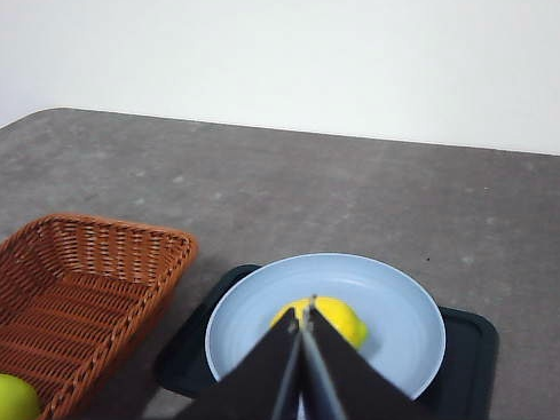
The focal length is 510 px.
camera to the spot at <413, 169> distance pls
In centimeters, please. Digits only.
71.1
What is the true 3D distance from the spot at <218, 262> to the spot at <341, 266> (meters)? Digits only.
0.144
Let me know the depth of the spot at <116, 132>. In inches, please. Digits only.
35.5
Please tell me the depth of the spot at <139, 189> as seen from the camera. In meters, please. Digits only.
0.724
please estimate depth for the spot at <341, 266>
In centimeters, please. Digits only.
50.2
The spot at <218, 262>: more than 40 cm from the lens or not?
yes
